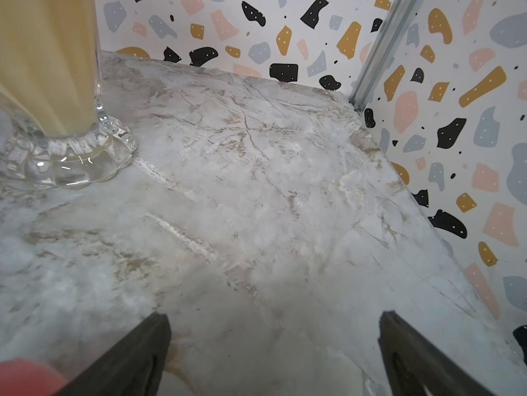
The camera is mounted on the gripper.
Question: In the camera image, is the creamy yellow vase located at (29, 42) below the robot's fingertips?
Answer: No.

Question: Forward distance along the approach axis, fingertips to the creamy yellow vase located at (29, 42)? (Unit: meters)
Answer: Looks like 0.077 m.

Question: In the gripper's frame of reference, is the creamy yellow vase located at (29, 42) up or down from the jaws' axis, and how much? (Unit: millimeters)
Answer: It's 104 mm up in the gripper's frame.

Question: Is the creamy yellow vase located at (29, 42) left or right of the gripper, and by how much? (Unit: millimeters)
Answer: Should be 132 mm to the left.

